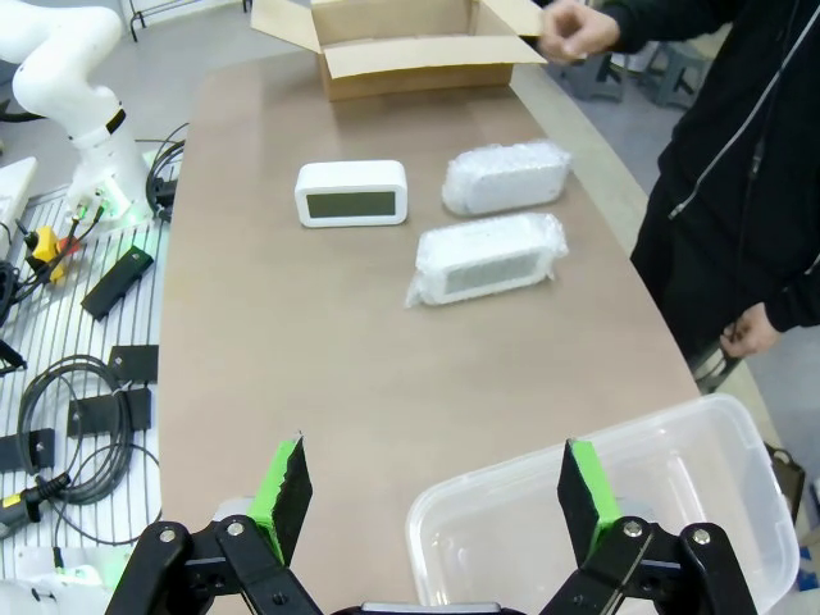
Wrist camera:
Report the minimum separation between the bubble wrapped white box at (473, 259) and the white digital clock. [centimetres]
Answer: 8 centimeters.
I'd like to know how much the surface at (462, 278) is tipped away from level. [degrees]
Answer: 89°.
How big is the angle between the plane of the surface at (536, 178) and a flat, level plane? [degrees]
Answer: 88°.
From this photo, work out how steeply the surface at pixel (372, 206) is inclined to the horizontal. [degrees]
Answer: 90°.
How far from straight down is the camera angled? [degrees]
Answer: 34°.
